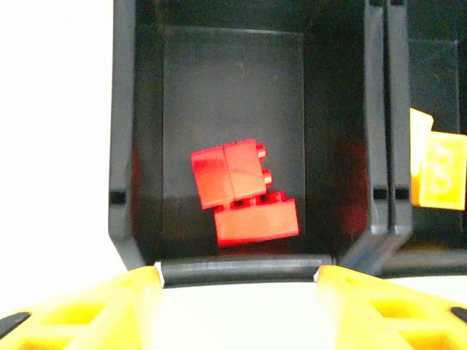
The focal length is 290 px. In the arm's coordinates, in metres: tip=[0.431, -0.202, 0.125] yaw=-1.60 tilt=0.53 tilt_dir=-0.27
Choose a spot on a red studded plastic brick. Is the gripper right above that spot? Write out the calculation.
Red studded plastic brick: at (253, 219)
Spot straight below the gripper: (221, 244)
Offset right in the image ≈ 0.019 m
Offset up in the image ≈ 0.015 m
Image right, in the arm's axes = (cos(yaw), sin(yaw)) = (cos(-1.60), sin(-1.60)) = (-0.029, -1.000)
Image up, in the arm's axes = (-sin(yaw), cos(yaw)) = (1.000, -0.029)
Move = offset right × image right + offset up × image up = 0.019 × (-0.029, -1.000) + 0.015 × (1.000, -0.029) = (0.014, -0.019) m
Target = tip + move = (0.431, -0.202) + (0.014, -0.019) = (0.445, -0.221) m
Distance to move = √(0.014² + (-0.019)²) = 0.024 m
Lined up (within 0.02 m)? 0.024 ≥ 0.02, so no
